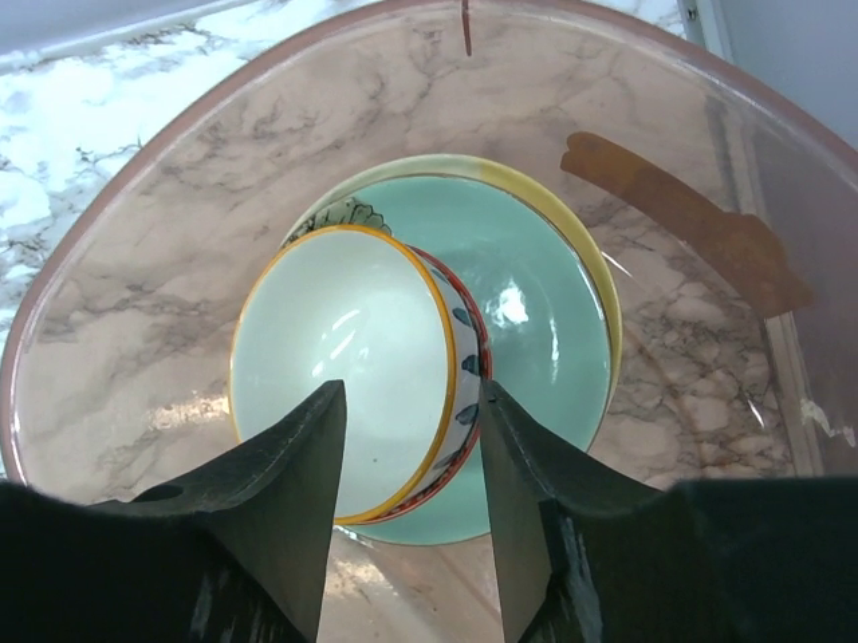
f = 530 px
[request] Figure out the distance from the fingertips to the stacked plates seen at column 599, row 268. In mm, please.
[reply] 179mm.
[request] how far till the fingertips are even with the bowl seen at column 350, row 336
In mm, please.
[reply] 55mm.
[request] Does the extended centerline of the gripper come within 20mm of the bowl seen at column 350, row 336?
[reply] No.
